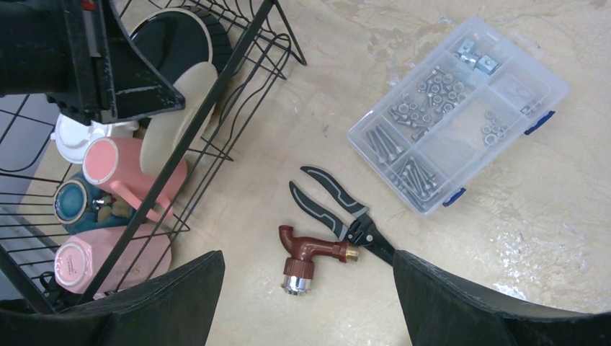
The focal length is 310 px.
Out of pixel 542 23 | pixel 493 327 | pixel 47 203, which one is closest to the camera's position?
pixel 493 327

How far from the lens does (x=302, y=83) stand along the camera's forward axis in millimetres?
447

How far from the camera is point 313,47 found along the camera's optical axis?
44.9cm

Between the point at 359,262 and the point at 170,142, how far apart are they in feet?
0.861

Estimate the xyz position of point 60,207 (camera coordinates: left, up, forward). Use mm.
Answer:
(345, -42, 425)

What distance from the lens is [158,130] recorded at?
31.6 cm

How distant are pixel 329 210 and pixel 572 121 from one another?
297 mm

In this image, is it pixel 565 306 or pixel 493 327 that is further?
pixel 565 306

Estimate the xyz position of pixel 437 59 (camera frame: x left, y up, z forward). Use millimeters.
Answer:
(-151, 140, 371)

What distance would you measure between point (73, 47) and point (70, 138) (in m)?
0.323

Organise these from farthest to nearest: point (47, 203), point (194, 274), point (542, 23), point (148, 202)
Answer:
point (47, 203) → point (542, 23) → point (148, 202) → point (194, 274)

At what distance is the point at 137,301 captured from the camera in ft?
0.256

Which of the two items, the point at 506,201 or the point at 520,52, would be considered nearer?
the point at 520,52

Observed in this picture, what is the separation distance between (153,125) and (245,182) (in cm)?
16.4

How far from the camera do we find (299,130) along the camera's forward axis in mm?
439

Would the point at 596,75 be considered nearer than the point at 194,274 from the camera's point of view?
No

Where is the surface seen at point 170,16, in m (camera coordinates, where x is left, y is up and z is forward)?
(0.210, 0.240, 0.463)

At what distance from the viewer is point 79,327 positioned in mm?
54

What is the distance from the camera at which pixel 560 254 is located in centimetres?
33.6

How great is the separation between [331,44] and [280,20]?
9.4 cm

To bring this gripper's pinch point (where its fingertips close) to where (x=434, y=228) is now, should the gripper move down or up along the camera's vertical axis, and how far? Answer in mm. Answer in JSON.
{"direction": "down", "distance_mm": 26}

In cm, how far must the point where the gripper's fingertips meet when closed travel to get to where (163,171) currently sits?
22.1

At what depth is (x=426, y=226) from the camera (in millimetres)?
378

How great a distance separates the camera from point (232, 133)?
46.4 cm

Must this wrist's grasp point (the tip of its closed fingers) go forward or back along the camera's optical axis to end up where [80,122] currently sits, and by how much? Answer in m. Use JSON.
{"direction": "forward", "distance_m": 0.091}

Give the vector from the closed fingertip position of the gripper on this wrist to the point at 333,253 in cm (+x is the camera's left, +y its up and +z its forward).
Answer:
(-3.0, -5.7, 23.6)

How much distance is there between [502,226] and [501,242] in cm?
1.8
